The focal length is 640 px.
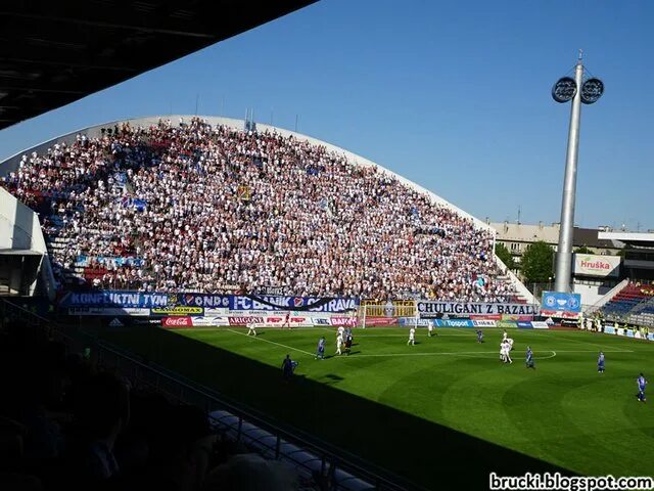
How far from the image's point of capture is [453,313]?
2095 inches

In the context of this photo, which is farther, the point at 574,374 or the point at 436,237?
the point at 436,237

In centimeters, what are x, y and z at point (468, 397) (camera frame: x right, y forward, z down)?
(582, 2616, 624)

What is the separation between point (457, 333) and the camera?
157 ft

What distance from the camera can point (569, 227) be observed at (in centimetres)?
6600

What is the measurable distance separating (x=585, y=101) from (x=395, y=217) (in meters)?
23.4

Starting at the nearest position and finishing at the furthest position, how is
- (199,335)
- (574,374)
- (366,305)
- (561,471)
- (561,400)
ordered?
(561,471) < (561,400) < (574,374) < (199,335) < (366,305)

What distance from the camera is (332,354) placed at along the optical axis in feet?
114

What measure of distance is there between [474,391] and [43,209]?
33211 millimetres

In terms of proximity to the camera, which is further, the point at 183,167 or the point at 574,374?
the point at 183,167

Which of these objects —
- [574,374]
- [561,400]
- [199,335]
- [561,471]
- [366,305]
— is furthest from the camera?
[366,305]

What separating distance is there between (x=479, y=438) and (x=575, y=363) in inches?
758

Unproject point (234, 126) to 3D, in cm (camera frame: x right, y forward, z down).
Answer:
(-994, 6838, -1280)

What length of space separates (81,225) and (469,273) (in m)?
35.3

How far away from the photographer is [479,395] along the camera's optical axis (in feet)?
87.6

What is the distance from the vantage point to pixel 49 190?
47.1 metres

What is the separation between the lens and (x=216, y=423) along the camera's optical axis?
35.8 ft

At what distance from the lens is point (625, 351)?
45500mm

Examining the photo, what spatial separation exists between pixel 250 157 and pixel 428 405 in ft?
145

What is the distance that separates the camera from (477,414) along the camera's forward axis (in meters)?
23.4

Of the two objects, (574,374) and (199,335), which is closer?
(574,374)

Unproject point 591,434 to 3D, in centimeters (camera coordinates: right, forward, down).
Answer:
(904, 2175, 645)

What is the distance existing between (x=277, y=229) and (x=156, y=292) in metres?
16.2
